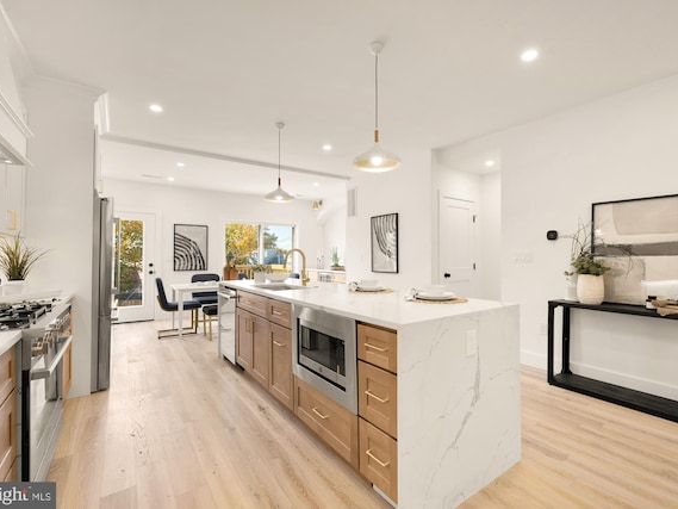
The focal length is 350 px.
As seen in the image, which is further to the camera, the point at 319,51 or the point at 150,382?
the point at 150,382

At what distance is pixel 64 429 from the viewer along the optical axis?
2.44 meters

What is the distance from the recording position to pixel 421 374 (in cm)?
153

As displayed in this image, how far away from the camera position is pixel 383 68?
2711mm

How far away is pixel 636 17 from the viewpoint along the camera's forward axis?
6.64 feet

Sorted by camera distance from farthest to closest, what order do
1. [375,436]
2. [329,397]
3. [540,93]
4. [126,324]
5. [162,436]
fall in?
1. [126,324]
2. [540,93]
3. [162,436]
4. [329,397]
5. [375,436]

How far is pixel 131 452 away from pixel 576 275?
12.1 ft

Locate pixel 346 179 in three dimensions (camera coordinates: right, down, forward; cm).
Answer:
(14, -137, 633)

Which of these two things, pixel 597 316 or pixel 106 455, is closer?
pixel 106 455

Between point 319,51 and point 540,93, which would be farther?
point 540,93

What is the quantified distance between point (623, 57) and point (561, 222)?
4.73 ft

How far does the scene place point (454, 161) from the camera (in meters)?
4.67

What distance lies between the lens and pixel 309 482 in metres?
1.83

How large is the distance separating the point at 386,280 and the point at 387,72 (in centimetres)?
329

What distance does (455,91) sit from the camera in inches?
120

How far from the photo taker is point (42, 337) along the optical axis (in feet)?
5.69

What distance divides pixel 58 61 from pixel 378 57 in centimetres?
241

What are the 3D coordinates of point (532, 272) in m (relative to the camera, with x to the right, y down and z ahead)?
(2.06, 0.19, 3.59)

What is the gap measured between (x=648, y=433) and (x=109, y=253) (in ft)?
14.6

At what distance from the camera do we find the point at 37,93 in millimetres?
2979

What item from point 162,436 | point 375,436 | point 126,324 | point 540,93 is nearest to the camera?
point 375,436

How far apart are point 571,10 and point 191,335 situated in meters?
5.68

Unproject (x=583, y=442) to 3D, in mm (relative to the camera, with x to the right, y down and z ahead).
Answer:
(1553, 1194, 2128)
